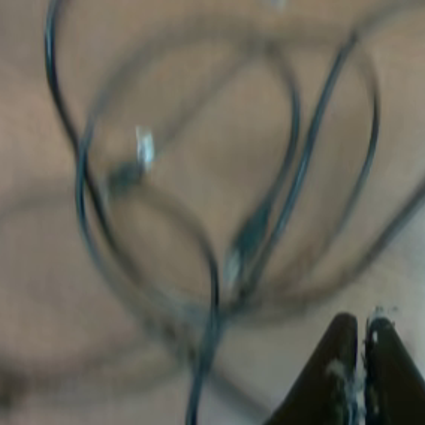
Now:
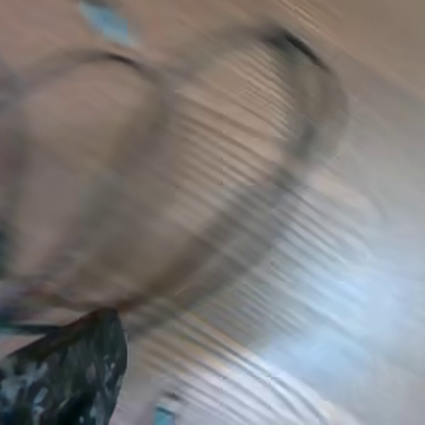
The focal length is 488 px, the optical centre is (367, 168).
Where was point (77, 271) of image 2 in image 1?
[299, 254]
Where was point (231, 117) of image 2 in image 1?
[418, 66]
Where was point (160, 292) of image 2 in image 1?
[383, 266]
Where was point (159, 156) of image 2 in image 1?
[353, 124]
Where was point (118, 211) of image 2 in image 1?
[326, 188]
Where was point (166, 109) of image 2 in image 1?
[351, 73]
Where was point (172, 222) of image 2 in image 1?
[380, 190]
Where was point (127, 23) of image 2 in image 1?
out of view
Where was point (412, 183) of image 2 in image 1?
out of view
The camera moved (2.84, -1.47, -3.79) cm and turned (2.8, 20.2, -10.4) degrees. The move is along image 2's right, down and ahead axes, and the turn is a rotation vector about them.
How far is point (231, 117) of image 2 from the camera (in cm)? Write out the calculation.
Match in image 1: (418, 66)
Lens distortion: small
Corrected for the turn = (418, 66) rotated by (-2.8, -20.2, 10.4) degrees = (260, 84)
Parallax in y = 84 - 117 = -33 px
Pixels from centre = 84 - 168 = -84 px
Depth = (focal length * move down - pixels from centre * move ahead) / parallax = (488 * (-1.47) - (-84) * (-3.79)) / (-33) = (-717.36 - 318.36) / (-33) = -1035.72 / (-33) = 31.4 cm
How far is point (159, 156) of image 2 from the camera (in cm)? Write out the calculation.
Match in image 1: (353, 124)
Lens distortion: small
Corrected for the turn = (353, 124) rotated by (-2.8, -20.2, 10.4) degrees = (180, 127)
Parallax in y = 127 - 156 = -29 px
Pixels from centre = 127 - 168 = -41 px
Depth = (focal length * move down - pixels from centre * move ahead) / parallax = (488 * (-1.47) - (-41) * (-3.79)) / (-29) = (-717.36 - 155.39) / (-29) = -872.75 / (-29) = 30.1 cm
